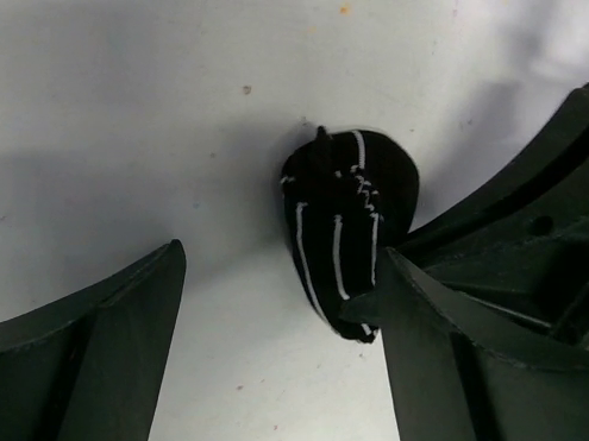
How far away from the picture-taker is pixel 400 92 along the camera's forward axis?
0.18 metres

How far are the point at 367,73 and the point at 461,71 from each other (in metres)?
0.06

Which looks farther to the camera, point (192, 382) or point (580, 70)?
point (580, 70)

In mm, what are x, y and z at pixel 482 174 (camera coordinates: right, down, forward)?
(99, -25, 243)

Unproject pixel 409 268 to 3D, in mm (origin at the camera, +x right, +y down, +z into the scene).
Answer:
(30, 12, 121)

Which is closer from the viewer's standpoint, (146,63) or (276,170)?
(146,63)

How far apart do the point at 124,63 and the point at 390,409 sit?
26.0 centimetres

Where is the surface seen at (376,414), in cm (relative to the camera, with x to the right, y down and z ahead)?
(5.0, 11.7, 28.6)

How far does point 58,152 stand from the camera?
0.392ft

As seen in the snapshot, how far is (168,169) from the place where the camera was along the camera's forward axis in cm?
13.9

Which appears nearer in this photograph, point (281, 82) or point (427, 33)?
point (281, 82)

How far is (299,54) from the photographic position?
0.486 feet

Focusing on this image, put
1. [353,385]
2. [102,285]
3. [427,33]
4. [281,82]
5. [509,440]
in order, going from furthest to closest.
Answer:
[353,385] → [427,33] → [281,82] → [102,285] → [509,440]

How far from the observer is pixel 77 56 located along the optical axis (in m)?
0.11

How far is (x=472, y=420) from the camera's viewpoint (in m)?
0.07

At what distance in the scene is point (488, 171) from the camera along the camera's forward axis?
0.808 feet

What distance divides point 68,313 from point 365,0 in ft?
0.43

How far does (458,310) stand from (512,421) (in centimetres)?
3.6

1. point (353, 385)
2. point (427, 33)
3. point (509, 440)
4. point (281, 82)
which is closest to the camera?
point (509, 440)

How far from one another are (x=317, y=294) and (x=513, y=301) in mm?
76

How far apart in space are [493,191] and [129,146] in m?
0.13

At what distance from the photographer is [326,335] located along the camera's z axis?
223mm

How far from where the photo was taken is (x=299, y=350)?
0.705 ft
